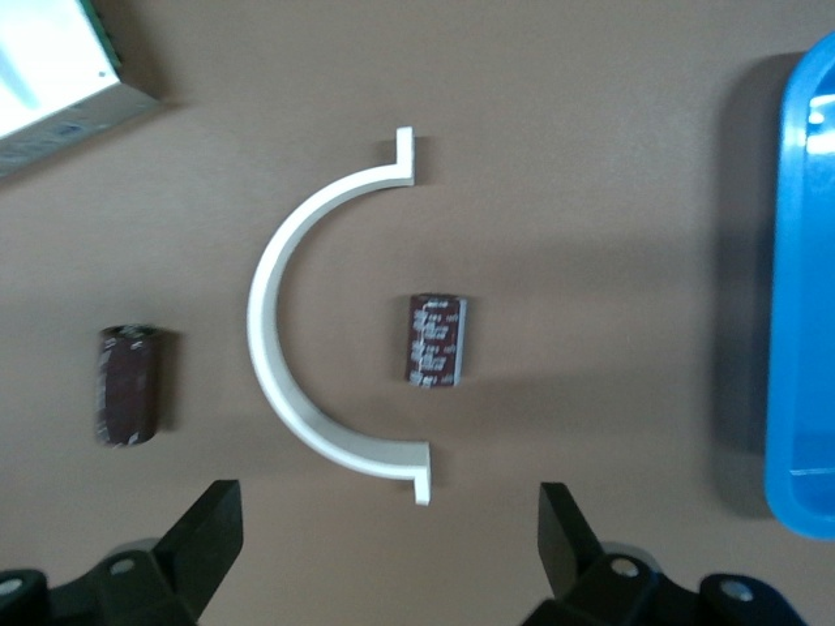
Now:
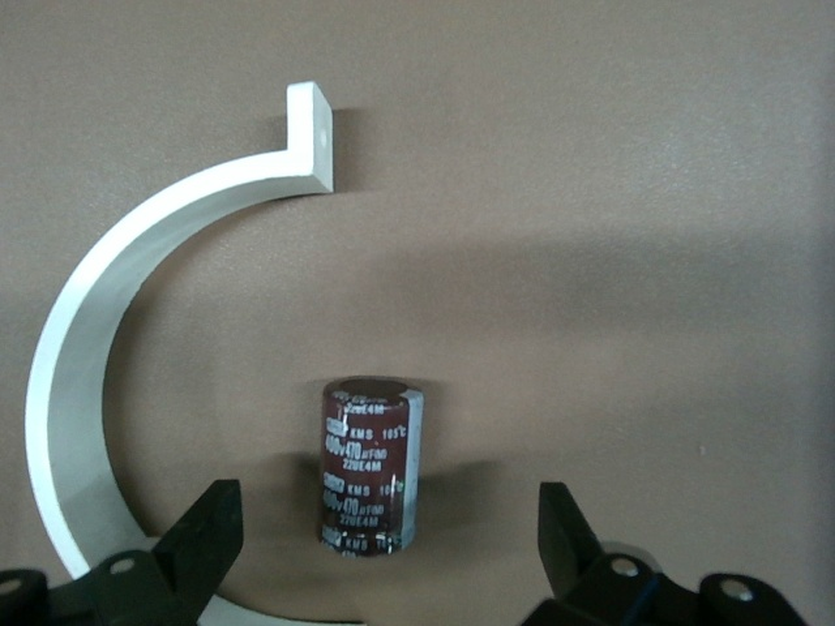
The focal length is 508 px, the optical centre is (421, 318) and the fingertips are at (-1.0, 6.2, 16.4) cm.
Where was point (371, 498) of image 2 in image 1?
[439, 353]
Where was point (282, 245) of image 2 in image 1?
[383, 216]
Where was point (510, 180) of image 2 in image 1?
[517, 179]
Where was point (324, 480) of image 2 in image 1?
[411, 346]
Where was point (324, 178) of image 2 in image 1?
[412, 178]
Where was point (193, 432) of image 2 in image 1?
[330, 324]
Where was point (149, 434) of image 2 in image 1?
[304, 326]
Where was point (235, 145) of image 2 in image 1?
[356, 157]
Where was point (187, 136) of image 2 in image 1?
[329, 151]
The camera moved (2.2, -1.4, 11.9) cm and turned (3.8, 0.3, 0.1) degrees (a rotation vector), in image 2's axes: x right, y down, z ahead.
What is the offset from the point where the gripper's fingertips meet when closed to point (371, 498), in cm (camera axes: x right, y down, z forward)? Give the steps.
In image 1: (439, 353)
Lens distortion: small
Without the rotation = (439, 353) rotated by (-3.8, -0.3, -0.1) degrees = (437, 387)
Shift in y = 387 − 498 = -111 px
Pixels from centre = 387 − 318 = 69 px
Depth = (focal length × move down − pixels from centre × move ahead) ÷ shift = (508 × (-1.4) − 69 × 11.9) ÷ (-111) = (-711.2 − 821.1) ÷ (-111) = -1532.3 ÷ (-111) = 13.8 cm
Right of the camera = (x − centre x) × depth ÷ focal length = (371 − 421) × 13.8 ÷ 508 = -1.4 cm
Down from the camera = (y − centre y) × depth ÷ focal length = (498 − 318) × 13.8 ÷ 508 = 4.9 cm
From the fingertips = (right, down, depth) − fingertips = (-1.4, 4.9, 13.8) − (-1.0, 6.2, 16.4) = (-0.4, -1.3, -2.6) cm
Is that point where the fingertips would close? maybe
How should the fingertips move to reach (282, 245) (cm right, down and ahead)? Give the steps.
In image 1: (383, 216)
Lens distortion: small
Without the rotation = (383, 216) rotated by (-3.8, -0.3, -0.1) degrees = (381, 251)
Shift in x = 381 − 282 = 99 px
Pixels from centre = 381 − 421 = -40 px
Depth = (focal length × move right − pixels from centre × move ahead) ÷ shift = (508 × 2.2 − (-40) × 11.9) ÷ 99 = (1117.6 − (-476)) ÷ 99 = 1593.6 ÷ 99 = 16.1 cm
Right of the camera = (x − centre x) × depth ÷ focal length = (282 − 421) × 16.1 ÷ 508 = -4.4 cm
Down from the camera = (y − centre y) × depth ÷ focal length = (245 − 318) × 16.1 ÷ 508 = -2.3 cm
From the fingertips = (right, down, depth) − fingertips = (-4.4, -2.3, 16.1) − (-1.0, 6.2, 16.4) = (-3.4, -8.5, -0.3) cm
Is that point where the fingertips would close? no
